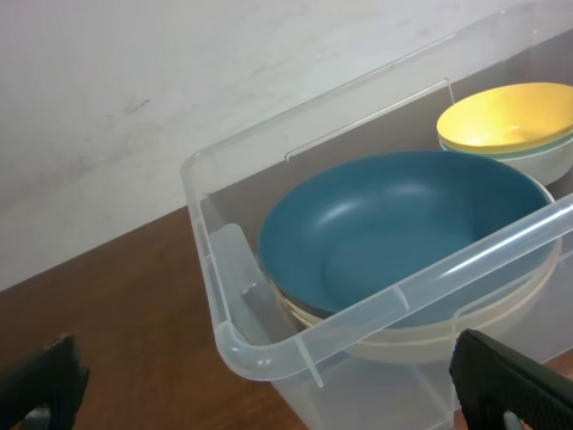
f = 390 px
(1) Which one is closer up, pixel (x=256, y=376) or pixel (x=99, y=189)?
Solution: Pixel (x=256, y=376).
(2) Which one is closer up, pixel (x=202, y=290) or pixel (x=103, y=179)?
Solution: Pixel (x=202, y=290).
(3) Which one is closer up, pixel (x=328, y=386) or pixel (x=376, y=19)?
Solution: Pixel (x=328, y=386).
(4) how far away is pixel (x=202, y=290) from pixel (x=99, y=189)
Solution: Approximately 28.7 cm.
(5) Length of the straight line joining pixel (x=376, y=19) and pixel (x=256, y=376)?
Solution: Approximately 57.5 cm.
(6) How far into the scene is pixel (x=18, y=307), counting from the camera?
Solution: Approximately 53.2 cm.
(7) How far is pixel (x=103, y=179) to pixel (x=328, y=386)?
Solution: Approximately 47.1 cm.
